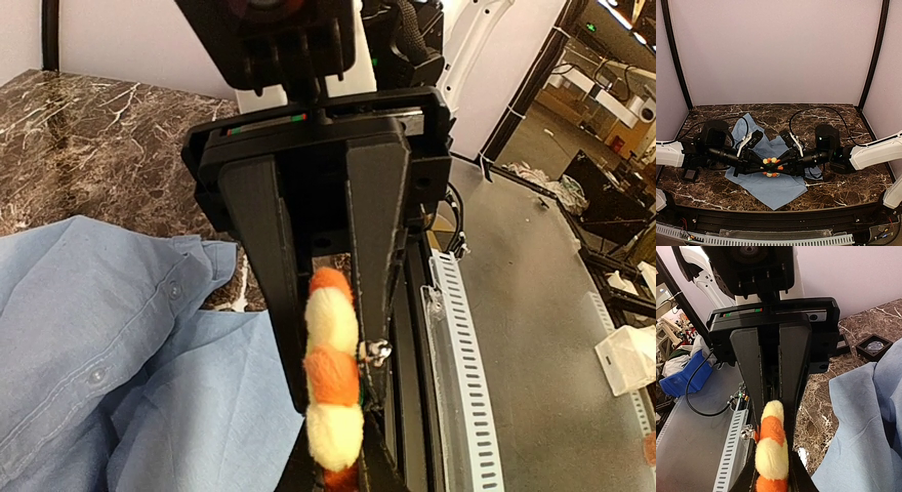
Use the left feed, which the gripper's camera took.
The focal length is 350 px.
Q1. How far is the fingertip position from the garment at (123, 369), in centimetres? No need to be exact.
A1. 14 centimetres

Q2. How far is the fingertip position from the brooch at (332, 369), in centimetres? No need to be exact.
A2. 4 centimetres

